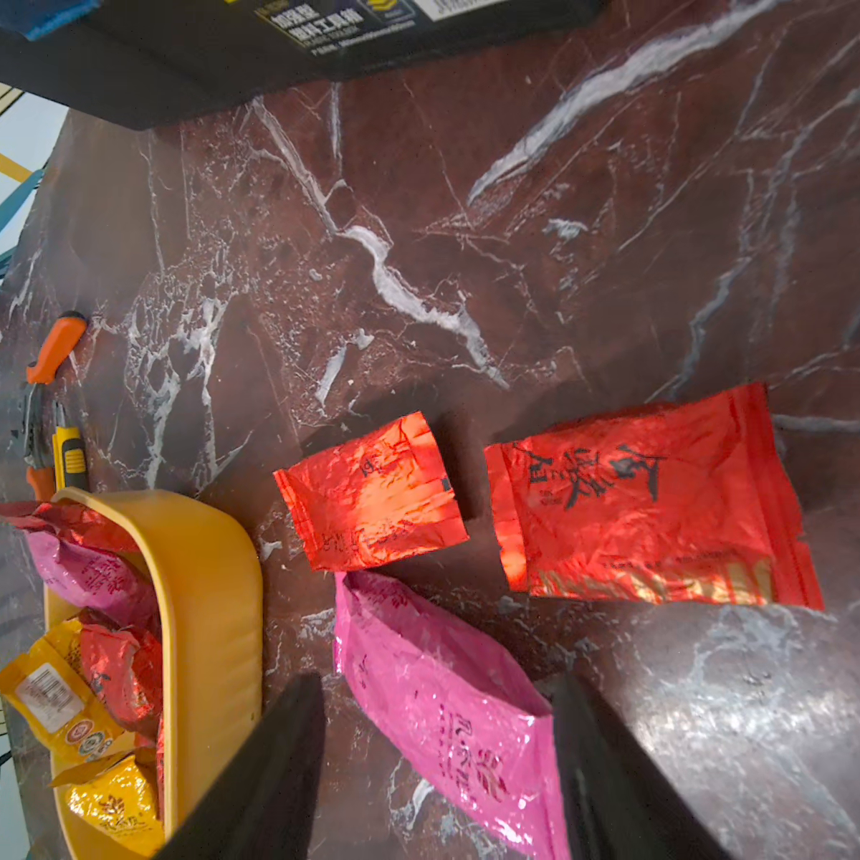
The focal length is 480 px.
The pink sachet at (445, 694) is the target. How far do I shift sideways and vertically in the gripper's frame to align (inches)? Go 0.1 inches right and 2.8 inches down.
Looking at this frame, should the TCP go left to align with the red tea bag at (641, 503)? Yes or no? no
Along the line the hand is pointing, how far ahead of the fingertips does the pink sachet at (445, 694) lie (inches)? Roughly 2.0 inches.
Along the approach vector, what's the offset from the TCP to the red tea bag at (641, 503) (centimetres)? About 5.4 centimetres, forward only.
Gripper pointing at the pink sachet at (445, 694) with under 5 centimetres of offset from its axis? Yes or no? no
